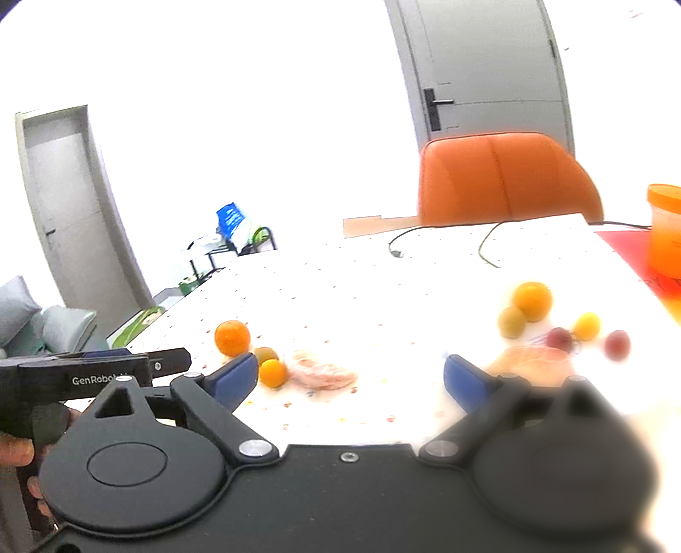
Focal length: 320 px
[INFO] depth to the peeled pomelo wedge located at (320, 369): 0.25 m
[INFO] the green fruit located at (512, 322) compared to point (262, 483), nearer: point (262, 483)
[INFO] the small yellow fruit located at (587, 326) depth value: 0.21 m
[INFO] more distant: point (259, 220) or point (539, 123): point (259, 220)
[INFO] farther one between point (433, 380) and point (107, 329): point (107, 329)
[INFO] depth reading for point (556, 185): 0.60 m
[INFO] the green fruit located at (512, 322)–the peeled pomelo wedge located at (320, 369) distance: 0.16 m
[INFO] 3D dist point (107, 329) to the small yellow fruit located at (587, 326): 2.98 m
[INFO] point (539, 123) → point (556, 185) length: 1.06 m
